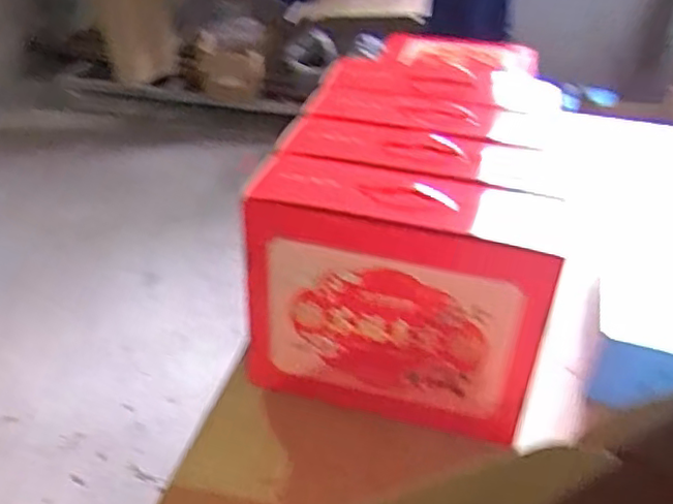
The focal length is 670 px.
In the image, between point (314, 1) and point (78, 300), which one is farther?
point (314, 1)

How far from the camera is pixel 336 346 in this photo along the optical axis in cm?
78.2

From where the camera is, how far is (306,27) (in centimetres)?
276.7

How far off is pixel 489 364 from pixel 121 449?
1181mm

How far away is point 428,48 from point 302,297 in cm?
77.1

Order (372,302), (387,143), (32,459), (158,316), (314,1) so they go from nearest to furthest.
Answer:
(372,302) → (387,143) → (32,459) → (158,316) → (314,1)

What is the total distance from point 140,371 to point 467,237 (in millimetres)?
1422

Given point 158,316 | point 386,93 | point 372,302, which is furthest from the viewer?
point 158,316

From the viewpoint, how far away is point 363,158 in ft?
2.606

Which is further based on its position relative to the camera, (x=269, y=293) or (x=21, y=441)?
(x=21, y=441)

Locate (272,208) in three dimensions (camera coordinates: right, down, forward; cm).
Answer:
(-6.8, -4.6, 71.1)

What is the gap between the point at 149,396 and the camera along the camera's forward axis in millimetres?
1771

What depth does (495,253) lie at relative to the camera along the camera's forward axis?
660 millimetres

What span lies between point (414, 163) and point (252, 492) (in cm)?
41.2

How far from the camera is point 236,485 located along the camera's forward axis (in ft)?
2.408

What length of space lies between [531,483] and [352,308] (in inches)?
14.33

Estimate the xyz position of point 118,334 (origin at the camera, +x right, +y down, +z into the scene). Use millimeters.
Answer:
(-648, 244, 2000)

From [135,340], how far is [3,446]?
1.537ft

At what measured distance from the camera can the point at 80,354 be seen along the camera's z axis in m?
1.911

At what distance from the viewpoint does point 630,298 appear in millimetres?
1201

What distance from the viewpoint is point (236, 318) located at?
2.012 m

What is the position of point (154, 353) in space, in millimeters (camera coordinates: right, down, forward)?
(-519, 291, 1923)
